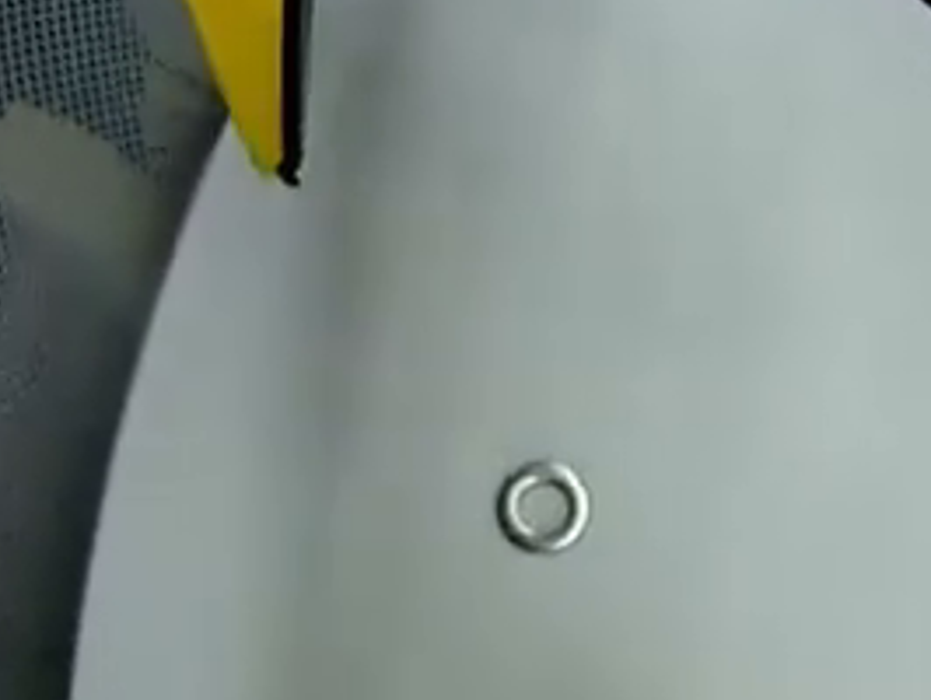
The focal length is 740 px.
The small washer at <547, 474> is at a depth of 6.3 in.
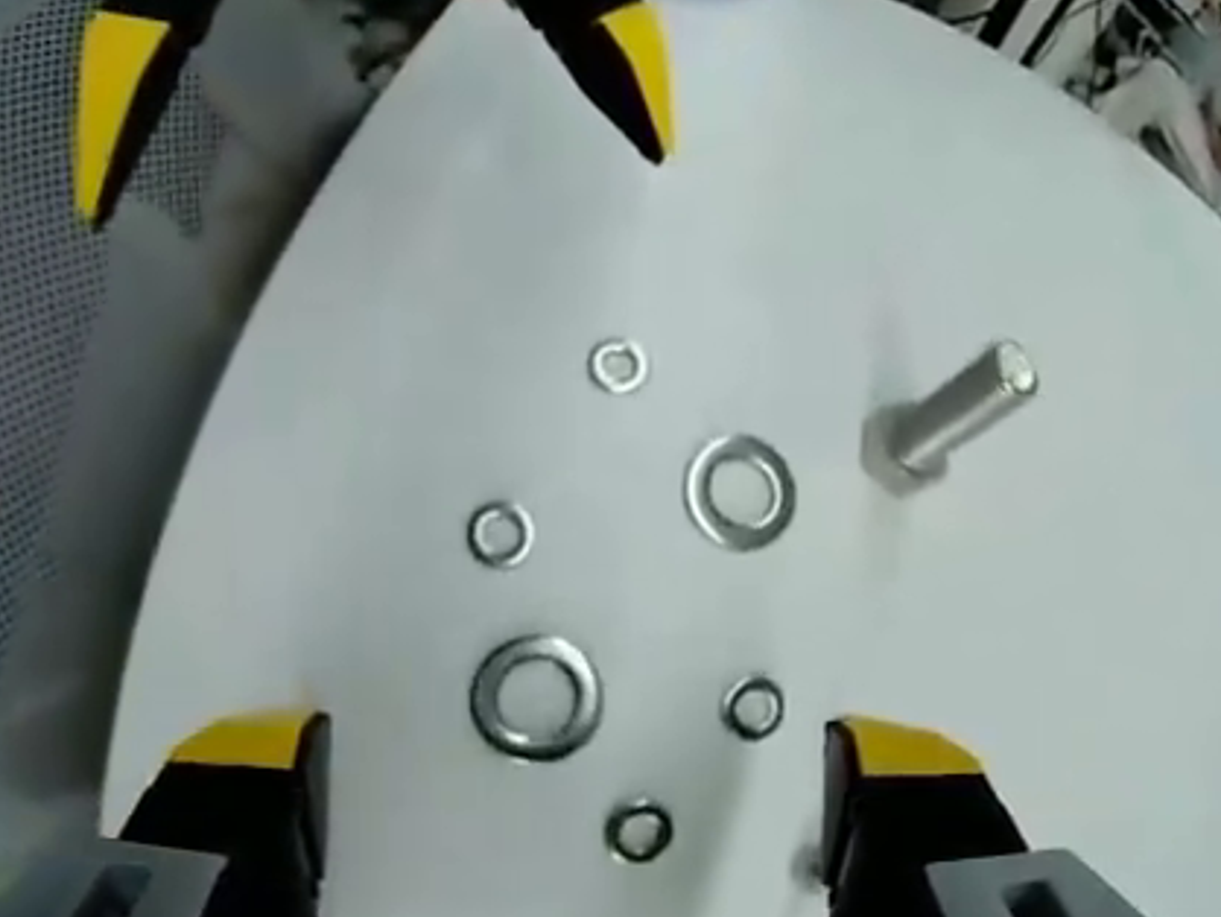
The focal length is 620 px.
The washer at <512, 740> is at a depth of 6.2 in.
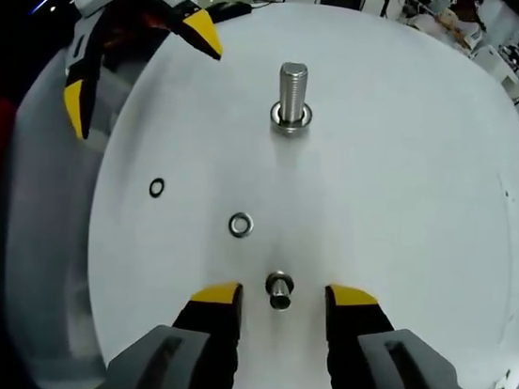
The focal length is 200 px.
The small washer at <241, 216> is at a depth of 6.1 in.
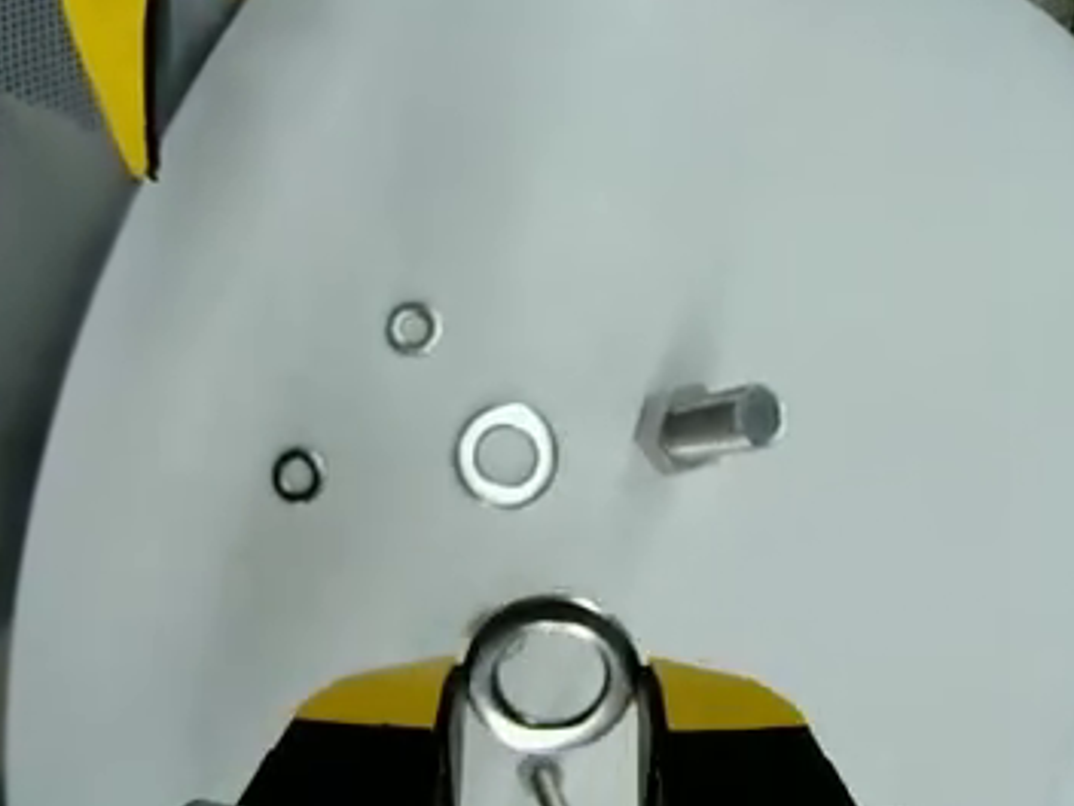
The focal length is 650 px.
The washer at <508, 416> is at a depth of 9.0 in.
